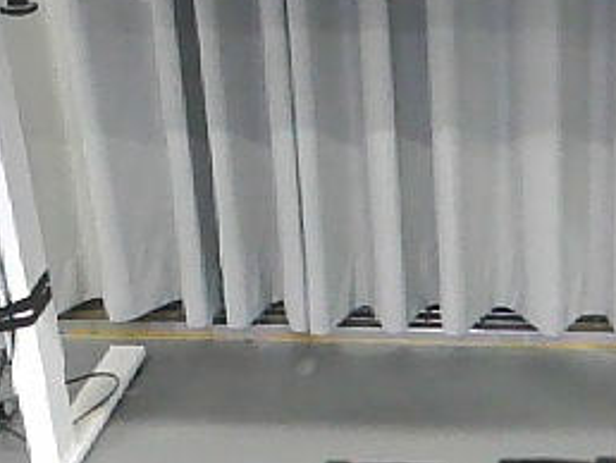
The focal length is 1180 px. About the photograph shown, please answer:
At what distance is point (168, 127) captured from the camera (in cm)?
203.7

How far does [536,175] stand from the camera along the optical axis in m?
1.957

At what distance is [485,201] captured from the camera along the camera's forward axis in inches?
79.61

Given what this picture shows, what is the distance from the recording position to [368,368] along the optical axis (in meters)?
2.050

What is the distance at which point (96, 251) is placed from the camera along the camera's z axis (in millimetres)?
2193

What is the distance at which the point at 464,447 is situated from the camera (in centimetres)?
179.6

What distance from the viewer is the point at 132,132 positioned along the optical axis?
2.096 m

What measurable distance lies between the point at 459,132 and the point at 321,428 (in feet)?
1.751

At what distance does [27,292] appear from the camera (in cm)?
169.0

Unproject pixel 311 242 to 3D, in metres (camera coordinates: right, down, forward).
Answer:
(0.007, 0.019, 2.058)

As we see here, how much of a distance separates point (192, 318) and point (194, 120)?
370 mm

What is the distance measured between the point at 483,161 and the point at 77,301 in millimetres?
824

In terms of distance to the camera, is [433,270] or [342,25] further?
[433,270]

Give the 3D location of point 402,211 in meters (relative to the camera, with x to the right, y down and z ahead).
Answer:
(0.163, -0.035, 2.045)

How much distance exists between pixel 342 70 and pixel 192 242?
41.4cm

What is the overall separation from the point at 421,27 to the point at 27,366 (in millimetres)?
792

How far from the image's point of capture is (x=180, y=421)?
1.943 m

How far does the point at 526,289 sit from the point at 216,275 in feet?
1.829

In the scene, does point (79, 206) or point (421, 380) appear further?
point (79, 206)

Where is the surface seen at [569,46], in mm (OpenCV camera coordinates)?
(418, -298, 1862)
